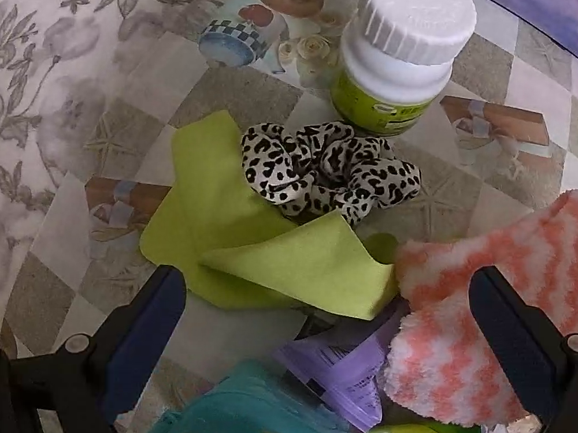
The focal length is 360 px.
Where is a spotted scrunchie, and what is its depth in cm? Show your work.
Position in the image: (327, 172)
Edge pixels: (241, 161), (421, 183)
Size in pixels = √((421 − 241)² + (183 − 161)²) = 181 px
True size ≈ 8.7 cm
Depth = focal length × true size / size in pixels = 360 × 8.7 / 181 = 17.3 cm
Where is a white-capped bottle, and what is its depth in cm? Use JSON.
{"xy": [402, 56], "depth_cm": 13.6}
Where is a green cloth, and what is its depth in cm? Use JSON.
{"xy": [269, 253], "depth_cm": 15.1}
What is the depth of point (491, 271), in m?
0.101
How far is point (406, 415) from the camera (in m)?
0.165
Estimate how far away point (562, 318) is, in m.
0.118
